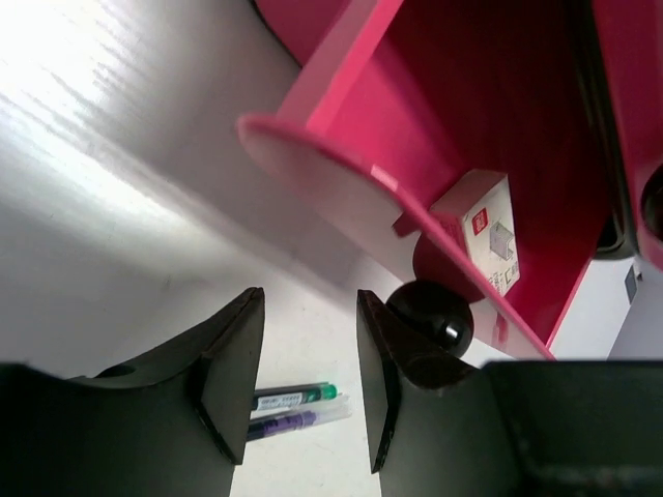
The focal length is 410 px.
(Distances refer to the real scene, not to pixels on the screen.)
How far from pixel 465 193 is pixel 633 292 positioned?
742 millimetres

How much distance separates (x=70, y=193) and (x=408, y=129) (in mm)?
126

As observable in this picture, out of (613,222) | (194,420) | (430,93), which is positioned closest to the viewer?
(194,420)

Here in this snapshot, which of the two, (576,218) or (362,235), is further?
(576,218)

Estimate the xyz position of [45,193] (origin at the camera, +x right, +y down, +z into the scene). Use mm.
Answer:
(-97, -21, 140)

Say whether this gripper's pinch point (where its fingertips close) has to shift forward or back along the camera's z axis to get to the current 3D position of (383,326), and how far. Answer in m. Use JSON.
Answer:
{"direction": "back", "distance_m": 0.046}

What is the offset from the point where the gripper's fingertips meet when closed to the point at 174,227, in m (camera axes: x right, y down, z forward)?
(-0.058, -0.027, 0.022)

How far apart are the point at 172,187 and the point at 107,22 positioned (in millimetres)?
61

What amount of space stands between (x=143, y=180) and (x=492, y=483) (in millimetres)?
159

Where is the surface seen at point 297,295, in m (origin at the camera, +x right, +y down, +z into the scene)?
(-0.014, 0.024, 0.224)

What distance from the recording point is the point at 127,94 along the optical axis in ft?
0.487

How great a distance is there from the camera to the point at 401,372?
73 millimetres

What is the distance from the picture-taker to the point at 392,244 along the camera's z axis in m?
0.123

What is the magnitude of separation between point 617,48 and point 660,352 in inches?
33.00

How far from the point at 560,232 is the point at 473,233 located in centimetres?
7.2

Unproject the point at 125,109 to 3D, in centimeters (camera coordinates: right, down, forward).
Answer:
(-7.3, -5.3, 14.9)

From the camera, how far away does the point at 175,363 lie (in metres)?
0.080

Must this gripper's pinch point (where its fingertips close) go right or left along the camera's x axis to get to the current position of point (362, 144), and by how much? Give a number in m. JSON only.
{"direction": "right", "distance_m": 0.019}

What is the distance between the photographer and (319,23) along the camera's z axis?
14.6 centimetres

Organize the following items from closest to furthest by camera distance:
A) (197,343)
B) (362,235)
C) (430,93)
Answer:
(197,343)
(362,235)
(430,93)

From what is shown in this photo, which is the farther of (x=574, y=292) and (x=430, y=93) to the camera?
(x=574, y=292)

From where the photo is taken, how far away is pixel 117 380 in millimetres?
65

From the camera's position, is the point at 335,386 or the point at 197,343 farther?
the point at 335,386

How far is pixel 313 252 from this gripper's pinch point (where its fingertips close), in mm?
76

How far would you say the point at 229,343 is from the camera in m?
0.094

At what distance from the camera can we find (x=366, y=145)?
5.73 inches

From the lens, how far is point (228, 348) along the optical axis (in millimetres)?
93
